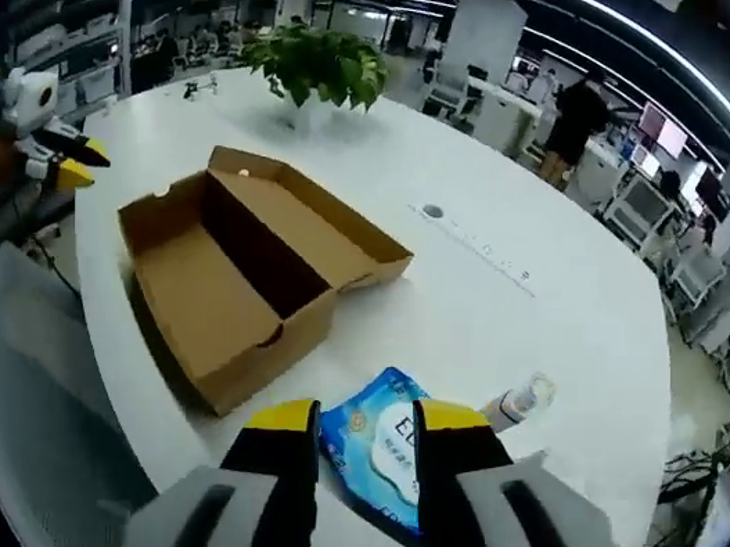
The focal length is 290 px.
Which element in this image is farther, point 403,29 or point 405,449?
point 403,29

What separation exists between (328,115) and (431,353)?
694 mm

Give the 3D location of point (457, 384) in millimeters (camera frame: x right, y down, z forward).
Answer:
(109, 131, 314)

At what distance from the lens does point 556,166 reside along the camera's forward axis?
6.928 ft

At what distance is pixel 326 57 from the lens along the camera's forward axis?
0.539 metres

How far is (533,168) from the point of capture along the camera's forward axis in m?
2.493

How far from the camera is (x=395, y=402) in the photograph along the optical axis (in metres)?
0.251

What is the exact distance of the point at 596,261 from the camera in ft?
1.858

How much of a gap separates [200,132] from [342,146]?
1.375 feet

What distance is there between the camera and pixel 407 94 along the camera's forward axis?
4.022 m

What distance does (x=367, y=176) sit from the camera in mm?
593

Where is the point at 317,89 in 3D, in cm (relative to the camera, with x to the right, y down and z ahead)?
(-10.8, -42.4, 56.9)

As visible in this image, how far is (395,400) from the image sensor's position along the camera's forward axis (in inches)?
9.91

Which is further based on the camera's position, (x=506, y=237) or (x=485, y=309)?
(x=506, y=237)

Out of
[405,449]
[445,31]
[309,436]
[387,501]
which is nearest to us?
[309,436]

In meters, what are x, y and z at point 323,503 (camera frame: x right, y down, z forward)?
(-0.038, 0.213, 0.206)

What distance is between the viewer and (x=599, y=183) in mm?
1982

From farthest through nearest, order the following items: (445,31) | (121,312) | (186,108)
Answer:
(445,31)
(186,108)
(121,312)

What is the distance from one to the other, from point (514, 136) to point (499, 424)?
10.407ft

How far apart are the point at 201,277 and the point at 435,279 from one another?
13.12 inches

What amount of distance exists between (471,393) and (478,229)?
337mm

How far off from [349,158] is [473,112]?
9.742 feet

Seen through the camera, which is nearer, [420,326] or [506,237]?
[420,326]
